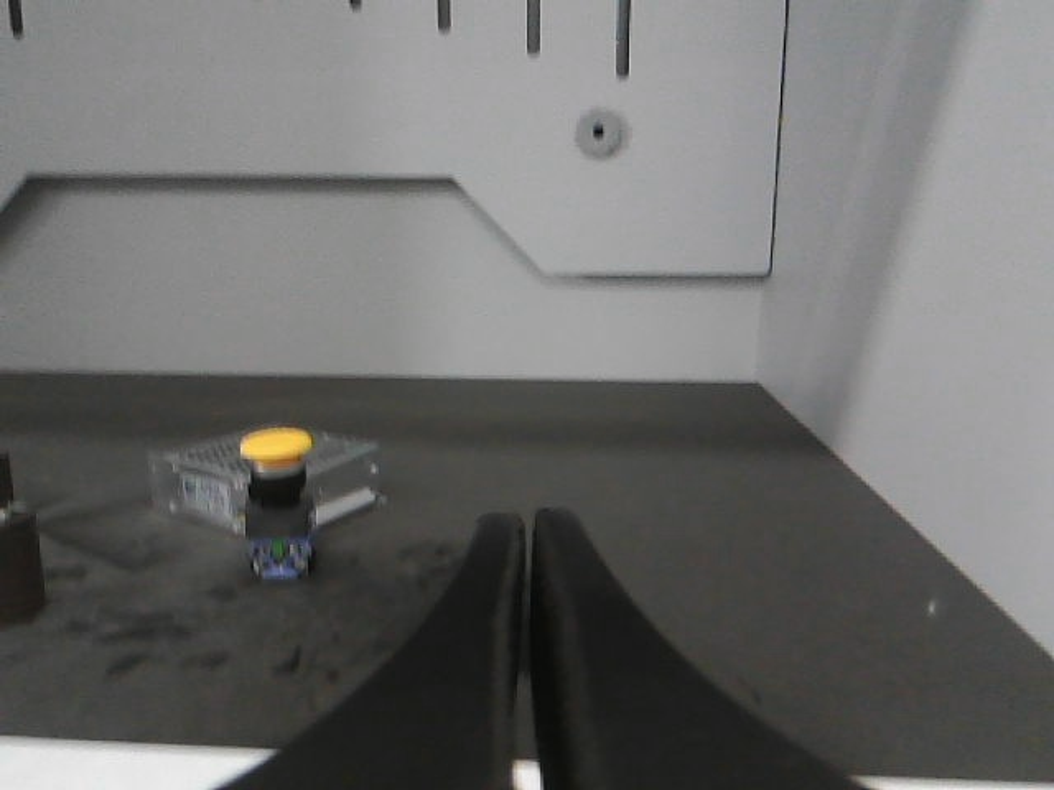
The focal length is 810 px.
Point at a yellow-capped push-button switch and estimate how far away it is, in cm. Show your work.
Pixel: (272, 448)
Opposite edges: (241, 447), (310, 447)
Apparent size = 310 - 241 = 69 px
Real size ≈ 3.6 cm
Depth = focal length · real size / apparent size = 810 · 3.6 / 69 = 42.3 cm
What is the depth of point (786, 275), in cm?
86.6
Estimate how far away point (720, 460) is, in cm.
67.5
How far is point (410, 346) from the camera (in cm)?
101.0
